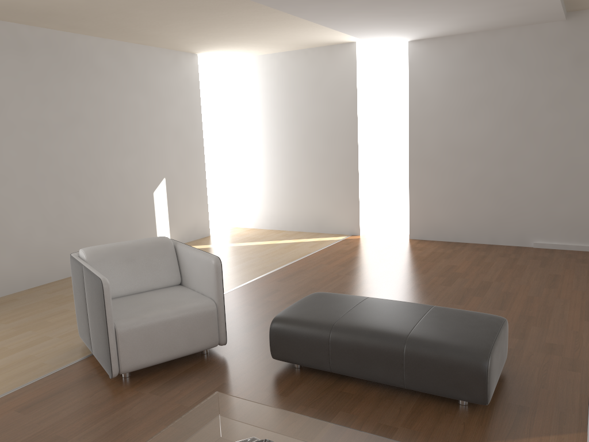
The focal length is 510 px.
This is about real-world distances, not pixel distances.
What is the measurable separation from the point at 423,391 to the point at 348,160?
467 cm

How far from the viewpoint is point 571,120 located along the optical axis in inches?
221

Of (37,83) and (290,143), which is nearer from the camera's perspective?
(37,83)

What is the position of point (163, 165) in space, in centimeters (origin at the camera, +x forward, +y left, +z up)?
(668, 171, 73)

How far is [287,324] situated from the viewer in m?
3.05

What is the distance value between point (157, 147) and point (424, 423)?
5.11m

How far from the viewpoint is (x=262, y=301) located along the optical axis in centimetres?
444

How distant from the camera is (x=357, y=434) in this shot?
1920 mm

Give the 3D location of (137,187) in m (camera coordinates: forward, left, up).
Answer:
(6.32, 1.94, 0.42)

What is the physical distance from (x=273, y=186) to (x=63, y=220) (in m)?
3.16

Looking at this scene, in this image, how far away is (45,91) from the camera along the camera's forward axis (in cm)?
521

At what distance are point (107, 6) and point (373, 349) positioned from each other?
370 centimetres

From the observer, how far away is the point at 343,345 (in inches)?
112

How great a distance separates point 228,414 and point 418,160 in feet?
16.6

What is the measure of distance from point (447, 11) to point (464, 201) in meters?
2.39

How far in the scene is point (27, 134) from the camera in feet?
16.6

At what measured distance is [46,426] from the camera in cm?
261

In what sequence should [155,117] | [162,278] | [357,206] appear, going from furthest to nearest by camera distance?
[357,206], [155,117], [162,278]

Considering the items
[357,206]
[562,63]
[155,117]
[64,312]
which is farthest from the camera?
[357,206]

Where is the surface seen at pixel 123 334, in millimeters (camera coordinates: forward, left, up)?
(2983, 1001, -661)

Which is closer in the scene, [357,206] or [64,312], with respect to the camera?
[64,312]

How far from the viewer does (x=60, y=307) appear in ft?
14.8

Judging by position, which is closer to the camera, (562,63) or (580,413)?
(580,413)
